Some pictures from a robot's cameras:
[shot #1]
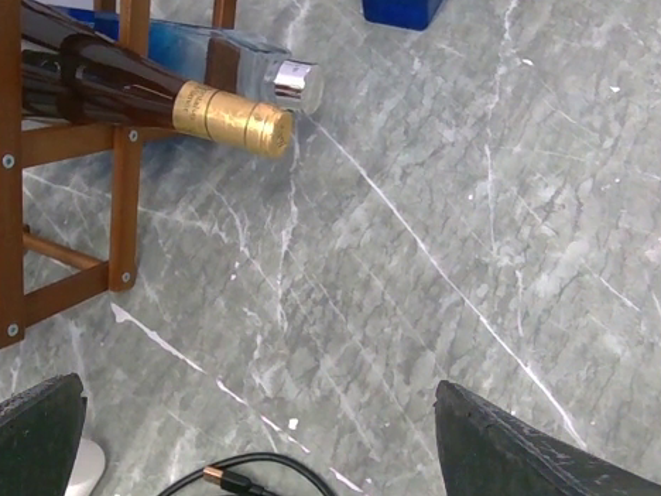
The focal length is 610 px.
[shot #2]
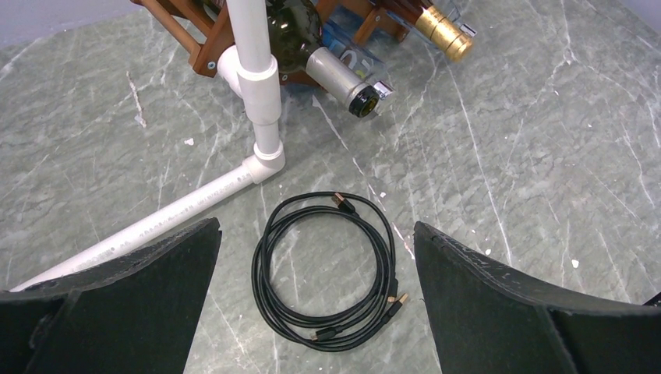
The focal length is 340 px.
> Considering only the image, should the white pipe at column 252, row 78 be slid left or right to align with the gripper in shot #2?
right
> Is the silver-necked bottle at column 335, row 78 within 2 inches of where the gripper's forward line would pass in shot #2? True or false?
true
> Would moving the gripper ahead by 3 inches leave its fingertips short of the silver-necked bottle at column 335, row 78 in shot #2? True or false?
true
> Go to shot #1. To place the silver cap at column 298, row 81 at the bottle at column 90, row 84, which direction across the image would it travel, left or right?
left
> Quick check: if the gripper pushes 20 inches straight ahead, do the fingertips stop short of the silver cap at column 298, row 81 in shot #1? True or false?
false
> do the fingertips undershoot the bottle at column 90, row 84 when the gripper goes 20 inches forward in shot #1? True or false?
false
